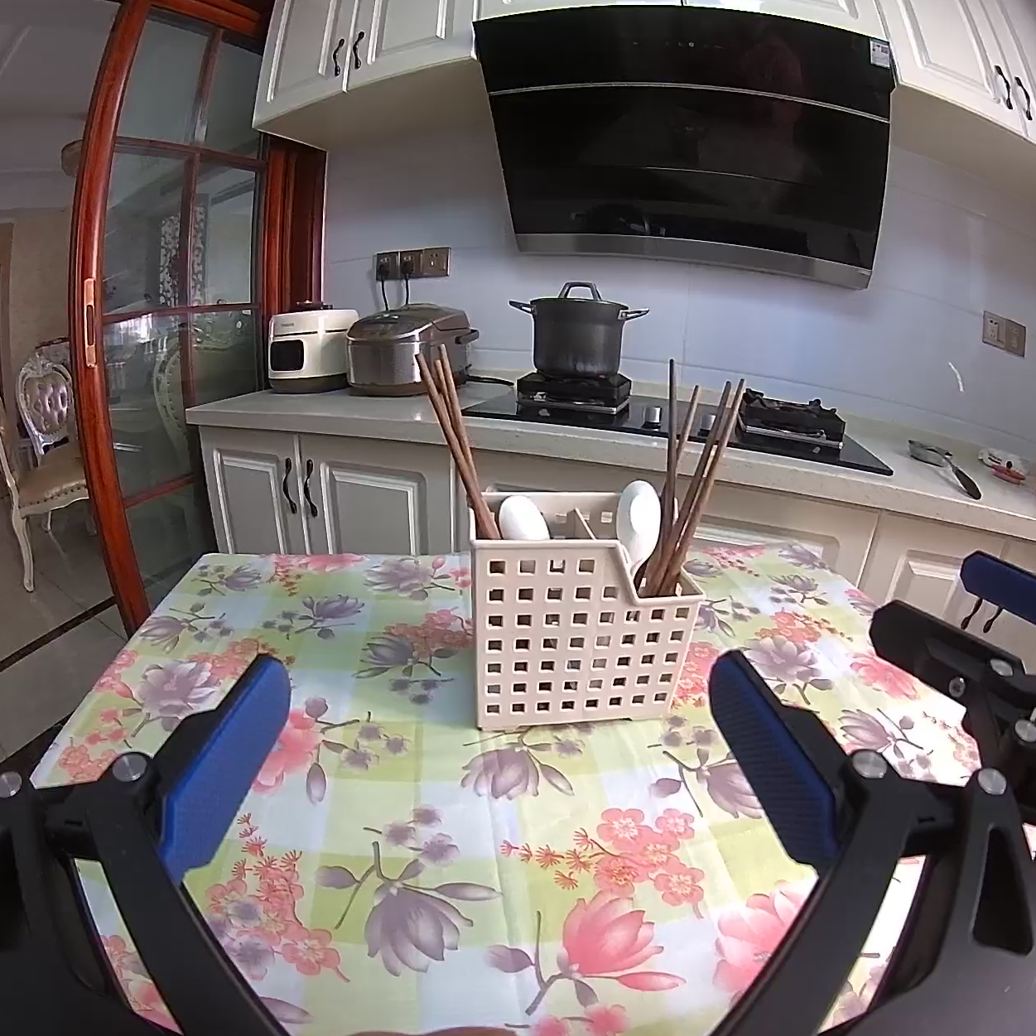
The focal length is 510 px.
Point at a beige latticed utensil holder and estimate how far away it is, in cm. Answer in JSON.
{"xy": [568, 638], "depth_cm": 30.5}
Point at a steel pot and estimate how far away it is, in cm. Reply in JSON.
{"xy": [577, 335], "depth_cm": 96.3}
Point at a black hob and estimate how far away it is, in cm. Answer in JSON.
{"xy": [647, 413], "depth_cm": 85.0}
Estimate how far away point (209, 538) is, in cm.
147.9
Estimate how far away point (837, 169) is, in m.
0.72
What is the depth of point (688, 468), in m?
0.74
